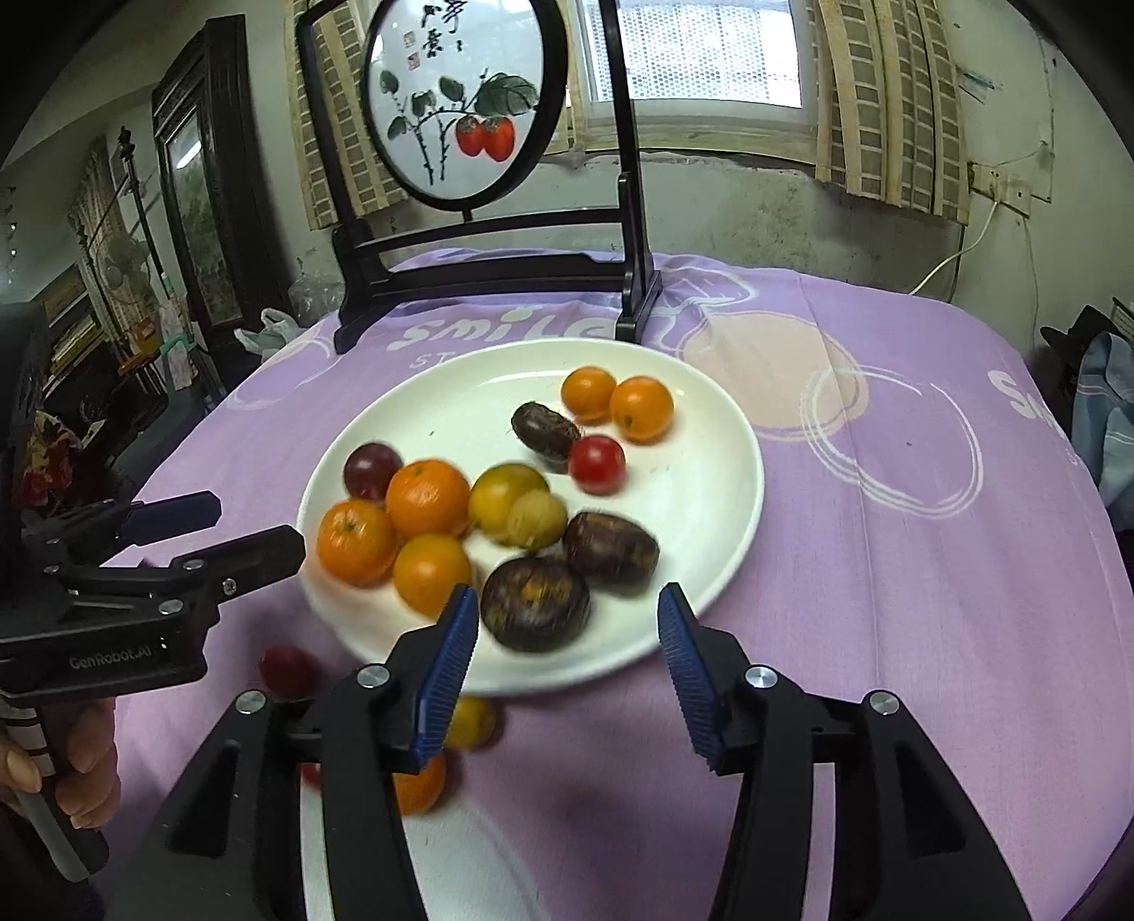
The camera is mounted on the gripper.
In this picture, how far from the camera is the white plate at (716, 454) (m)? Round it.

approx. 0.23 meters

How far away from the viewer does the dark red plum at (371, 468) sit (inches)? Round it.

approx. 9 inches

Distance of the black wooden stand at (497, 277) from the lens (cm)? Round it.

approx. 42 centimeters

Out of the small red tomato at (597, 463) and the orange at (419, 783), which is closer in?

the orange

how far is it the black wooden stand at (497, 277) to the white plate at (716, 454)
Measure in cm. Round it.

approx. 32 centimeters

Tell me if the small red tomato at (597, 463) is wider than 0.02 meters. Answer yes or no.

yes

